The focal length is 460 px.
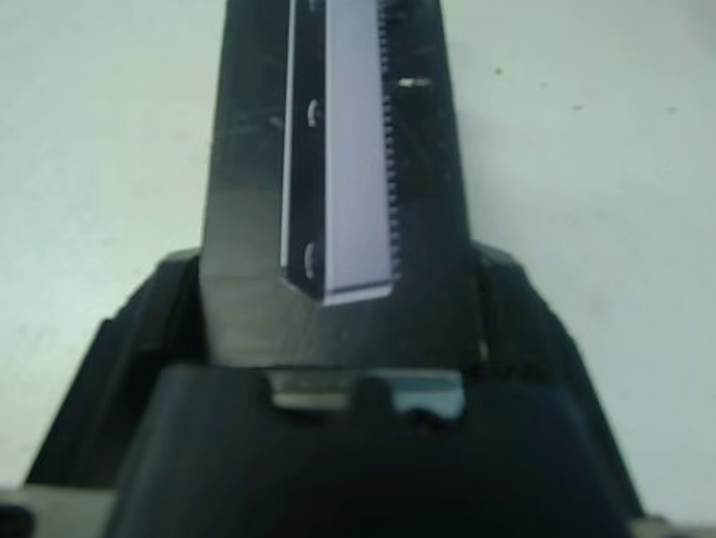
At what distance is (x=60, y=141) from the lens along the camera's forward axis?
14.8 centimetres

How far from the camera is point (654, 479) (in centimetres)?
12.4

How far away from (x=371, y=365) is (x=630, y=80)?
0.166 metres

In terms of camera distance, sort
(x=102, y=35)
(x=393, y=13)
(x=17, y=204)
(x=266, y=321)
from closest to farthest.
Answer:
(x=266, y=321) < (x=393, y=13) < (x=17, y=204) < (x=102, y=35)

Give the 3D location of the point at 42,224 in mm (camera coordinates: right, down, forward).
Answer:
(-95, -14, 136)

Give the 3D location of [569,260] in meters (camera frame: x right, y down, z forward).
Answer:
(0.066, -0.003, 0.149)

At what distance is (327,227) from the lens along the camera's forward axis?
9.3 centimetres

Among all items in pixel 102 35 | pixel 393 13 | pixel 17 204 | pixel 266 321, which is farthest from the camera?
pixel 102 35

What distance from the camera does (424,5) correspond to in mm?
117

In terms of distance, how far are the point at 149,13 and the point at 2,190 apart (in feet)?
0.281

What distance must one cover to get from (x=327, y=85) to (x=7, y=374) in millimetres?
112

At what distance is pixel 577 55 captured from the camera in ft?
0.606

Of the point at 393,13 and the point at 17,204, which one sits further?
the point at 17,204

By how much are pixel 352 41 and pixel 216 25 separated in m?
0.089

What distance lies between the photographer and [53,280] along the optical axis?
0.424 feet

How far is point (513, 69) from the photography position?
0.587ft

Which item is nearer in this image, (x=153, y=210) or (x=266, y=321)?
(x=266, y=321)

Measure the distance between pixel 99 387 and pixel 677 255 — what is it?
0.547ft

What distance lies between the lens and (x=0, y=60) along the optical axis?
159 millimetres

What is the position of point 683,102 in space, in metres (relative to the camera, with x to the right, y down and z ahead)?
(0.121, -0.062, 0.180)

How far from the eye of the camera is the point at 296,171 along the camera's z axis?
98 mm

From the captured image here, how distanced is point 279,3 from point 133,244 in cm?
7.8
